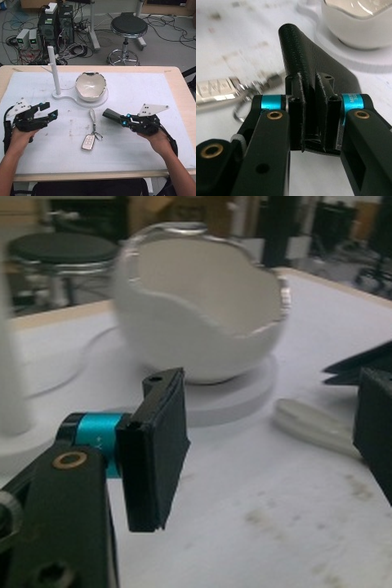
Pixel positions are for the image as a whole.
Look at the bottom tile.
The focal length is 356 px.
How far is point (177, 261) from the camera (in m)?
0.298
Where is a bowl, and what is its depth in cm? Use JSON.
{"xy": [196, 311], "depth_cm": 21.8}
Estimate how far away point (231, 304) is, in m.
0.326
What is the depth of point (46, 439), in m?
0.210
